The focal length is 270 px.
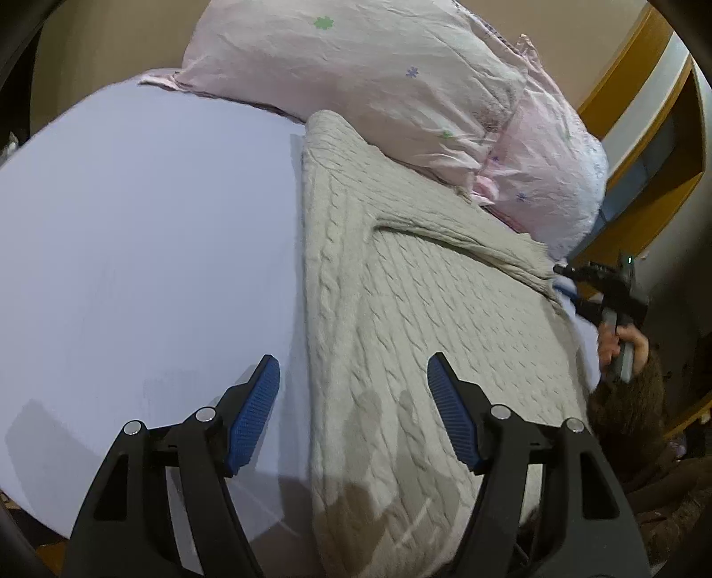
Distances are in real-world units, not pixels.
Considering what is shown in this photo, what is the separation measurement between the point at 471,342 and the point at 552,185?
50.3 centimetres

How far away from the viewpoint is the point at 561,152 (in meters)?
0.411

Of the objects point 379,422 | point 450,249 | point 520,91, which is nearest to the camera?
point 379,422

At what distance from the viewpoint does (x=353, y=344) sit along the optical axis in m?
0.150

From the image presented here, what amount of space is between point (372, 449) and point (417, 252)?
178 mm

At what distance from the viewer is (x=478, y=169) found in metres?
0.442

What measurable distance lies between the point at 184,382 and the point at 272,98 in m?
0.361

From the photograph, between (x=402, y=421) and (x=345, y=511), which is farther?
(x=402, y=421)

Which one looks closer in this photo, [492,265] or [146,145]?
[146,145]

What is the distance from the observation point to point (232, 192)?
0.180 metres

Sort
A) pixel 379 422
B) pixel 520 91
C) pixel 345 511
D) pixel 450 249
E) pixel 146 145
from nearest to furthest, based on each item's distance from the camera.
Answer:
pixel 345 511
pixel 379 422
pixel 146 145
pixel 450 249
pixel 520 91

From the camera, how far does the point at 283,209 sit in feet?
0.637

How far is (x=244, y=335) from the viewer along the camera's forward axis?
126 mm

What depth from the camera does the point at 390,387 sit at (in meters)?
0.148

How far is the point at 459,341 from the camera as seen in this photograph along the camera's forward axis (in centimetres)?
19.9

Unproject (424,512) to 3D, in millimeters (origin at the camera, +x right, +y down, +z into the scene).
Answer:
(36, 114, 105)

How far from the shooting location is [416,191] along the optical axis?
1.067ft

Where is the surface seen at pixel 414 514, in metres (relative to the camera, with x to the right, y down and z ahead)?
(0.031, 0.112, 0.102)

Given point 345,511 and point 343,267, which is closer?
point 345,511

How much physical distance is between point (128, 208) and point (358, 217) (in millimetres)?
172

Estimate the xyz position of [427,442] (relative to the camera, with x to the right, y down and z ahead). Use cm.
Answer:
(4.1, 8.4, 13.4)

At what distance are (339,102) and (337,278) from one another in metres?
0.288

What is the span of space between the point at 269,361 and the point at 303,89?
34.8cm
